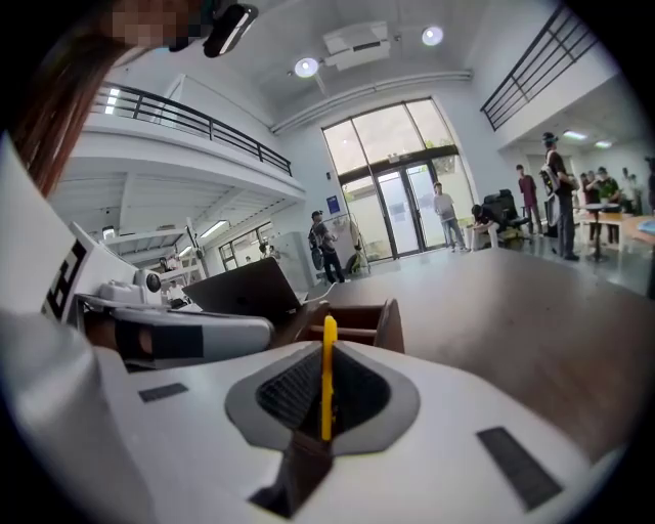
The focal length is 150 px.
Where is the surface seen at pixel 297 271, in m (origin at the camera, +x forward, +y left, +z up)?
(4.199, 0.884, -0.268)

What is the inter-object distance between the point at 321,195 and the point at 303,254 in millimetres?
1701

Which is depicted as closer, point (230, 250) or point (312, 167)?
point (312, 167)

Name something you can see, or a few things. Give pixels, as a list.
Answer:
- thin yellow utility knife (328, 379)

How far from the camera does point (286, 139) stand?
3871 millimetres

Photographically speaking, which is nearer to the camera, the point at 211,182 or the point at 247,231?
the point at 211,182

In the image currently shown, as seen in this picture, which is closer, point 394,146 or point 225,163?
point 225,163

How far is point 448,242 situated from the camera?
10.870 ft

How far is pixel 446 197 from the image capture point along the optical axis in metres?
2.991

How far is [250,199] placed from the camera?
336.9 cm

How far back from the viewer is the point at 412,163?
3.400m

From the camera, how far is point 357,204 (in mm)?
4036

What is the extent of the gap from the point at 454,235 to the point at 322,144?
4299 millimetres

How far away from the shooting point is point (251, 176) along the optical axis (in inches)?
92.98

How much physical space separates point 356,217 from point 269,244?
257.1 cm

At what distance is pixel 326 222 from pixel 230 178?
2463 millimetres

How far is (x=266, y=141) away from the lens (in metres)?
3.381

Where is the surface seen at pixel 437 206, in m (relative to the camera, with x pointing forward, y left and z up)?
(3.165, -2.619, 1.354)
